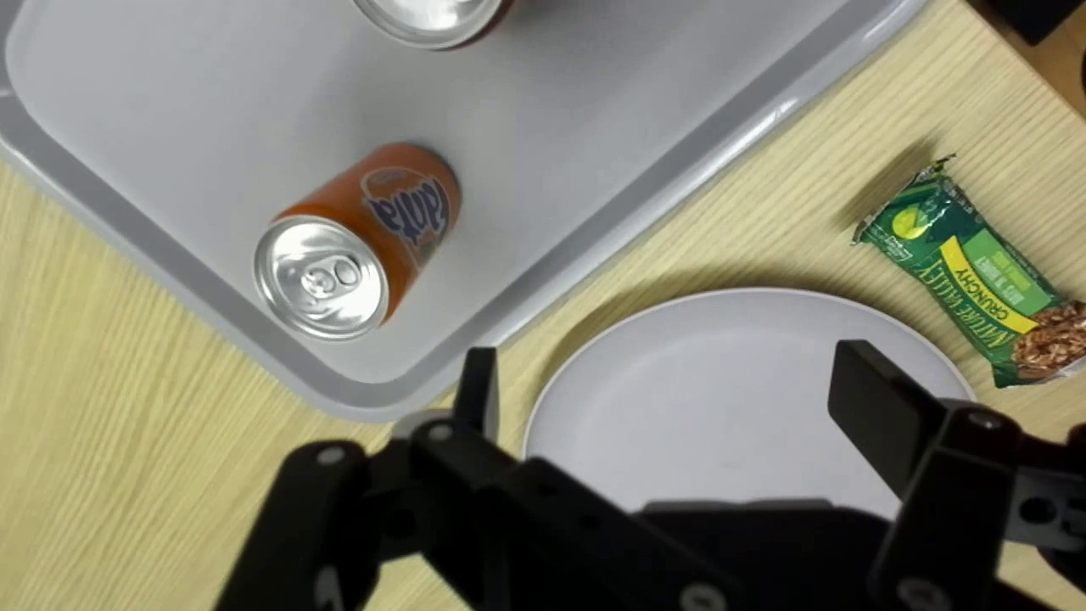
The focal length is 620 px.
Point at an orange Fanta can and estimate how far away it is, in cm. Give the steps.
Position in the image: (373, 224)
Opposite edges: (324, 185), (401, 301)
Apparent size = √((401 − 324)² + (301 − 185)²) = 139 px
Physical size ≈ 5.5 cm
Depth = focal length × physical size ÷ apparent size = 620 × 5.5 ÷ 139 = 24.5 cm
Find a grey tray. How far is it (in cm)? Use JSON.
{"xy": [577, 120], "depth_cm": 29.7}
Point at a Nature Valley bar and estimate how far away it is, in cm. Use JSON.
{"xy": [976, 271], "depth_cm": 28.3}
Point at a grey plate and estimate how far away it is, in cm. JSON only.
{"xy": [730, 407], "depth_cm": 36.2}
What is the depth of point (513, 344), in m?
0.37
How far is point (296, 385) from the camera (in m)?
0.38
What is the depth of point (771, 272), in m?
0.32
